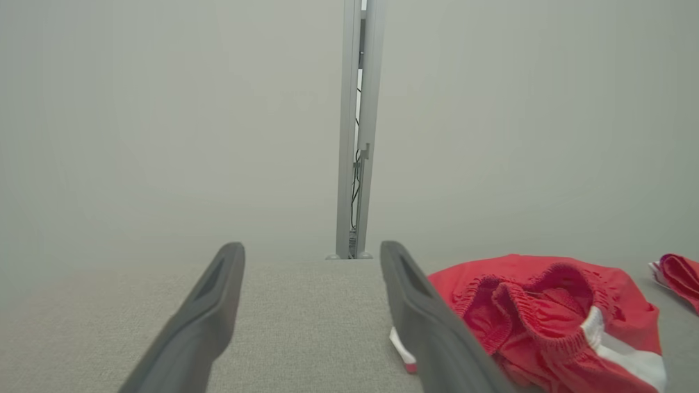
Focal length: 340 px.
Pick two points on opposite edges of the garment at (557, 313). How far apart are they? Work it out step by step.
Real size ≈ 10.2 cm
Edge pixels: (529, 386), (578, 260)
Size in the image = √((578 - 529)² + (386 - 260)²) = 135 px
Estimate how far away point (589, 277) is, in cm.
23.9
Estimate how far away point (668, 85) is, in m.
0.686
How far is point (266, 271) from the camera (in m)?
0.473
